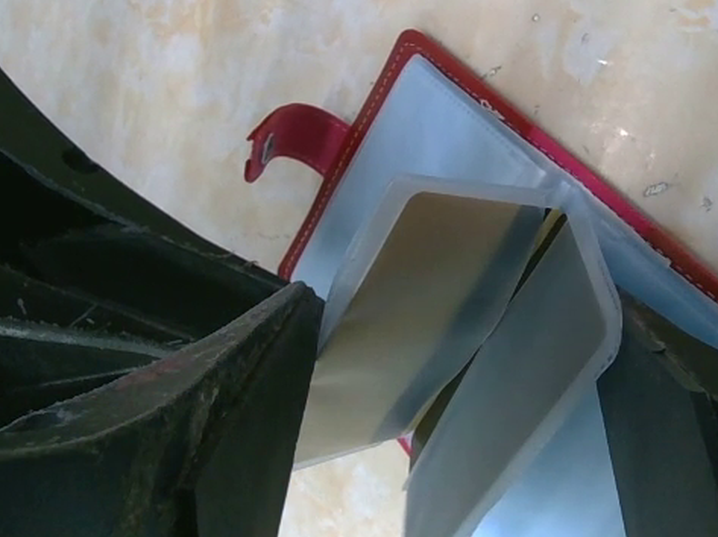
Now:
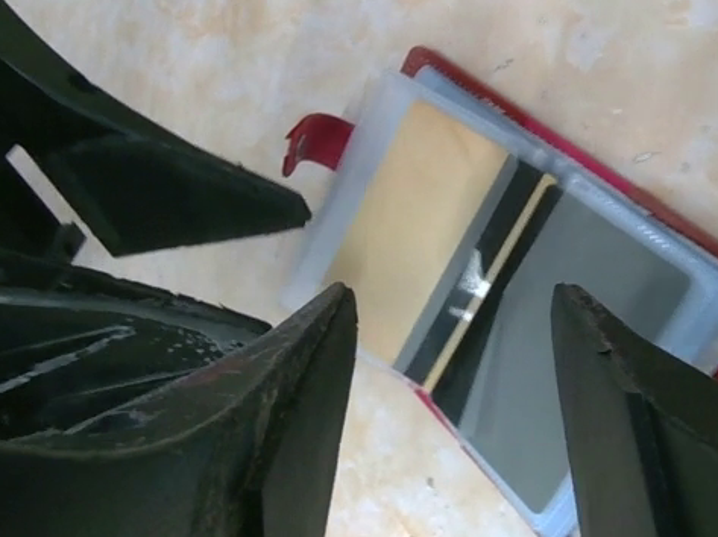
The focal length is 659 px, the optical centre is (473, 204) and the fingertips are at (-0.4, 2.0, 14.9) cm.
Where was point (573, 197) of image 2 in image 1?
[580, 231]
